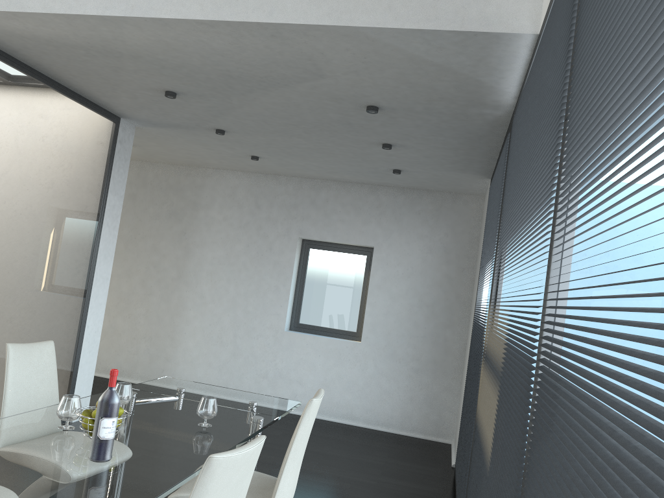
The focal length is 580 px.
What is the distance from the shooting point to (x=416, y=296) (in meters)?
6.38

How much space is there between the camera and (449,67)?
302cm

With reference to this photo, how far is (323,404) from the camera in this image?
21.2 feet

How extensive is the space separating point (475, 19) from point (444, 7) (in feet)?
0.51

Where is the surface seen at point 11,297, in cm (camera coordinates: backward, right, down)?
(-411, -229, 35)

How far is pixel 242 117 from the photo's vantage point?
455 cm

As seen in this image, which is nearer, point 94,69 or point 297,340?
point 94,69

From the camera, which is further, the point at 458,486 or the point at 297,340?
the point at 297,340

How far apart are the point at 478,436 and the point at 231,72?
100 inches

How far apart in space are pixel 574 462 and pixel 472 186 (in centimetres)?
515

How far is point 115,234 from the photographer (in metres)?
5.25

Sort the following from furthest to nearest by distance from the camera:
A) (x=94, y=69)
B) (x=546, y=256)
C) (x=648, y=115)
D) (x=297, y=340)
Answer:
1. (x=297, y=340)
2. (x=94, y=69)
3. (x=546, y=256)
4. (x=648, y=115)

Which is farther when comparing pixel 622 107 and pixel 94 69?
pixel 94 69

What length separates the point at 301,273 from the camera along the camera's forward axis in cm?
687

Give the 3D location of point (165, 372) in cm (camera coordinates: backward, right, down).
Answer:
(-688, -199, 148)

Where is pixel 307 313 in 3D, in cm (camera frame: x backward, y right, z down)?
(-683, -29, 77)

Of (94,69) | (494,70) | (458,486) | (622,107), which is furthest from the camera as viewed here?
(458,486)

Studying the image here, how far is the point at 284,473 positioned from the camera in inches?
100

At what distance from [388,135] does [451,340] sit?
273 cm

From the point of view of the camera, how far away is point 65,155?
14.7 ft

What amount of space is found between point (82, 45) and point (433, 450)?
4721 millimetres

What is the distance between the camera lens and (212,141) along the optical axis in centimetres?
551

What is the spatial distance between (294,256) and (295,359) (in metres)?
1.18
